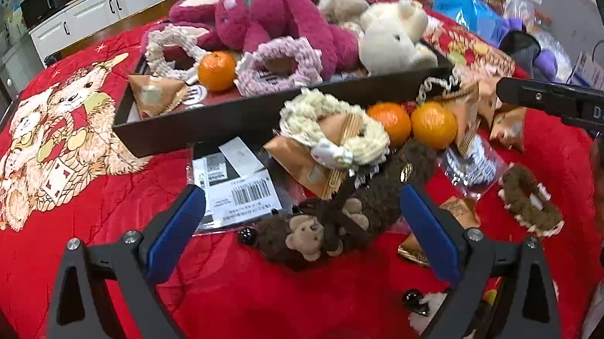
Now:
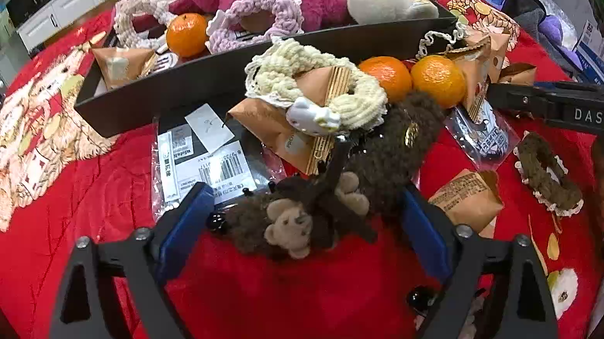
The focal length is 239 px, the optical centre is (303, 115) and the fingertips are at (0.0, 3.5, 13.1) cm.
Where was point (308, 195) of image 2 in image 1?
[321, 209]
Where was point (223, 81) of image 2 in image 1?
[253, 119]
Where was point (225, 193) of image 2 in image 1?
[255, 211]
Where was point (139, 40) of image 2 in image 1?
[169, 70]
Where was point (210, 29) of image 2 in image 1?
[239, 69]
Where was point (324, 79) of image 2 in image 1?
[340, 123]
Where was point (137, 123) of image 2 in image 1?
[171, 147]
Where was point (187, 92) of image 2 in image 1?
[220, 125]
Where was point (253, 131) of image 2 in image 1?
[281, 163]
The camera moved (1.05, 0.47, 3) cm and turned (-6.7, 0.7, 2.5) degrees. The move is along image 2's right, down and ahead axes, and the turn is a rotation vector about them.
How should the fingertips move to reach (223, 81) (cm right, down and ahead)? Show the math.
In image 1: (253, 119)
Lens distortion: too large to triangulate
Depth by eye ≈ 14.0 cm
Right of the camera ≈ -4.9 cm
Down from the camera ≈ -2.1 cm
From the fingertips = (right, down, depth) − fingertips = (-4.9, -2.1, 14.0) − (0.0, 3.5, 13.1) = (-4.9, -5.6, 0.9) cm
Between the fingers? no
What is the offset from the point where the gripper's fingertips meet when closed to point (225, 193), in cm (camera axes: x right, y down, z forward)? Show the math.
In image 1: (255, 211)
Lens distortion: too large to triangulate
Depth by eye ≈ 11.2 cm
Right of the camera ≈ -3.9 cm
Down from the camera ≈ 4.0 cm
From the fingertips = (right, down, depth) − fingertips = (-3.9, 4.0, 11.2) − (0.0, 3.5, 13.1) = (-3.9, 0.5, -1.9) cm
Between the fingers? maybe
